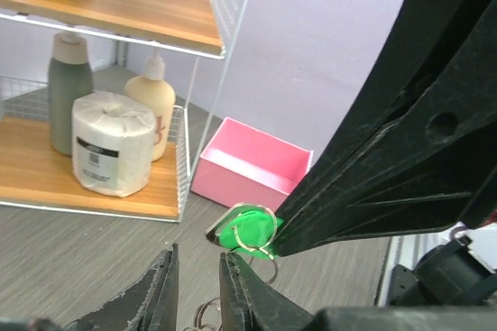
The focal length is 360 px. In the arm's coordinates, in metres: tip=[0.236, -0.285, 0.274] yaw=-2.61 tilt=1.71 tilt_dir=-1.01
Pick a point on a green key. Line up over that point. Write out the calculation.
Green key: at (252, 229)
Spot straight below the gripper: (201, 260)
Gap right in the picture ≈ 0.017 m
Gap up in the picture ≈ 0.005 m
Picture right, in the arm's axes = (cos(yaw), sin(yaw)) = (cos(-2.61), sin(-2.61)) = (-0.862, -0.507)
Picture up, in the arm's axes = (-sin(yaw), cos(yaw)) = (0.507, -0.862)
Move = gap right × picture right + gap up × picture up = 0.017 × (-0.862, -0.507) + 0.005 × (0.507, -0.862) = (-0.012, -0.013) m
Goal = tip + move = (0.236, -0.285) + (-0.012, -0.013) = (0.224, -0.298) m
Distance to move = √((-0.012)² + (-0.013)²) = 0.018 m
Lined up already (within 0.02 m)? 0.018 < 0.02, so yes
